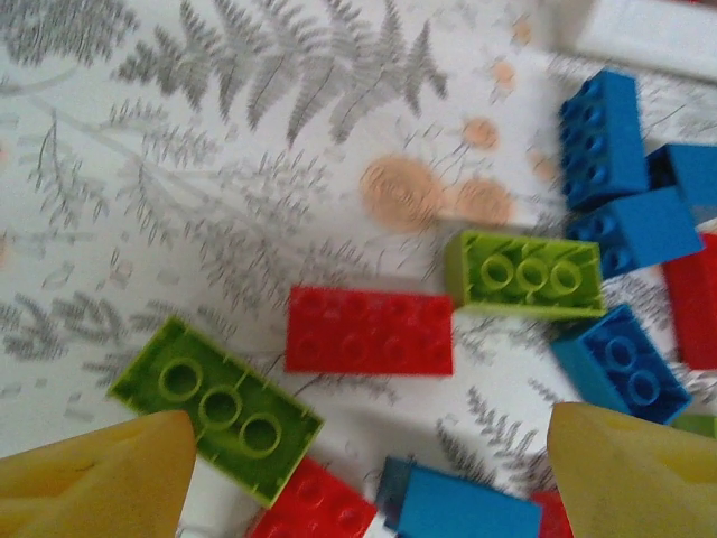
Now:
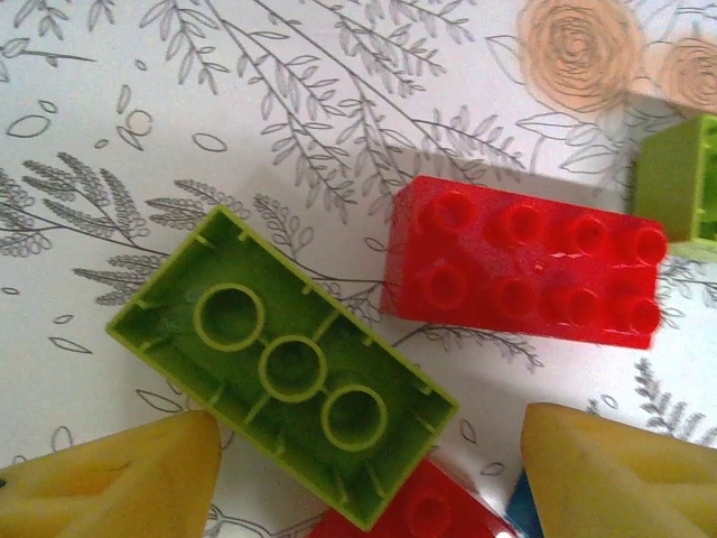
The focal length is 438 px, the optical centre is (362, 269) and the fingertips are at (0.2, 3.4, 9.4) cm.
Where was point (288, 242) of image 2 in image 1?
[221, 333]
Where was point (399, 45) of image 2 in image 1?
[284, 207]
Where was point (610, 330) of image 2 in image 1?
[418, 365]
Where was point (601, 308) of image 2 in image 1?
[410, 353]
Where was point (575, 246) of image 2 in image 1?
[391, 317]
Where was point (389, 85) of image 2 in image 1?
[279, 231]
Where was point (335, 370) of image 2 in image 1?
[247, 407]
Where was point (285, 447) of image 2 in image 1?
[217, 458]
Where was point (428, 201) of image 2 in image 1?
[298, 300]
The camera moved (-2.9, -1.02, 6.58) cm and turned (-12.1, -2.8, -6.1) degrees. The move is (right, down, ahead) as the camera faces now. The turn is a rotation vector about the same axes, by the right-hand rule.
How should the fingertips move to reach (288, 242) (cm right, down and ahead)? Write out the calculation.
Match in image 1: (221, 333)
Lens distortion: small
With the camera's turn undone = (221, 333) rotated by (12.1, 2.8, 6.1) degrees = (244, 226)
Disparity in x = 244 − 288 = -44 px
Pixels from centre = 244 − 362 = -118 px
Depth = (focal length × move right − pixels from centre × move ahead) ÷ disparity = (438 × (-2.9) − (-118) × 6.58) ÷ (-44) = (-1270.2 − (-776.44)) ÷ (-44) = -493.76 ÷ (-44) = 11.2 cm
Right of the camera = (x − centre x) × depth ÷ focal length = (288 − 362) × 11.2 ÷ 438 = -1.9 cm
Down from the camera = (y − centre y) × depth ÷ focal length = (242 − 269) × 11.2 ÷ 438 = -0.7 cm
Offset = (right, down, depth) − fingertips = (-1.9, -0.7, 11.2) − (0.2, 3.4, 9.4) = (-2.1, -4.1, 1.8) cm
Is that point where the fingertips would close? no
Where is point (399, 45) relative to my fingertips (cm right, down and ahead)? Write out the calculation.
Match in image 1: (284, 207)
Lens distortion: small
With the camera's turn undone = (284, 207) rotated by (12.1, 2.8, 6.1) degrees = (315, 102)
Disparity in x = 315 − 399 = -84 px
Pixels from centre = 315 − 362 = -47 px
Depth = (focal length × move right − pixels from centre × move ahead) ÷ disparity = (438 × (-2.9) − (-47) × 6.58) ÷ (-84) = (-1270.2 − (-309.26)) ÷ (-84) = -960.94 ÷ (-84) = 11.4 cm
Right of the camera = (x − centre x) × depth ÷ focal length = (399 − 362) × 11.4 ÷ 438 = 1.0 cm
Down from the camera = (y − centre y) × depth ÷ focal length = (45 − 269) × 11.4 ÷ 438 = -5.8 cm
Offset = (right, down, depth) − fingertips = (1.0, -5.8, 11.4) − (0.2, 3.4, 9.4) = (0.8, -9.2, 2.0) cm
Is that point where the fingertips would close? no
